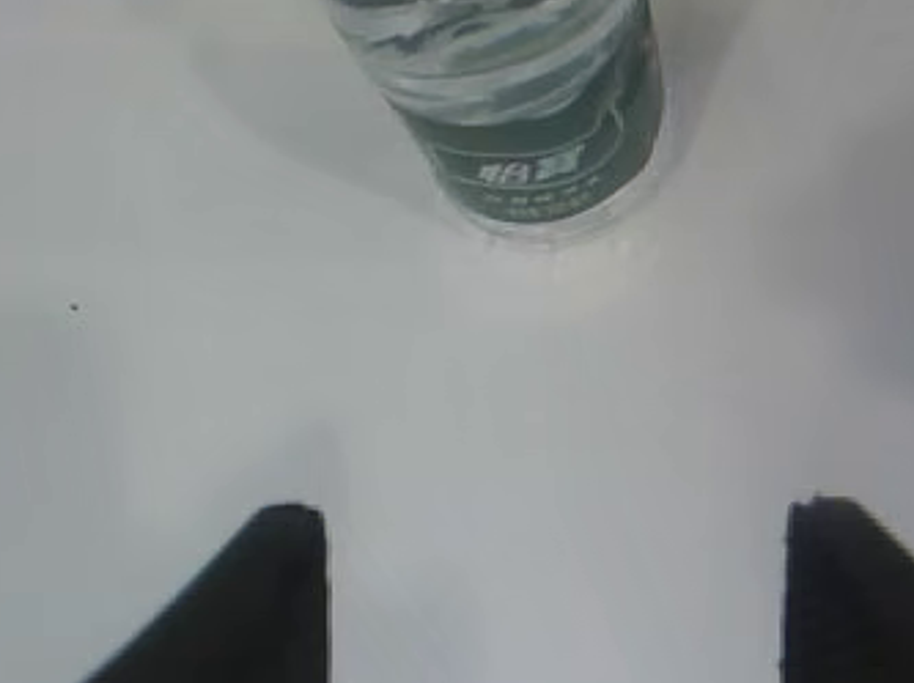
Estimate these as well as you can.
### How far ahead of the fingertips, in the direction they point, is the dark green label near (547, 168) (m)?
0.170m

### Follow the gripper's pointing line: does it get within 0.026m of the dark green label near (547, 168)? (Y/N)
Y

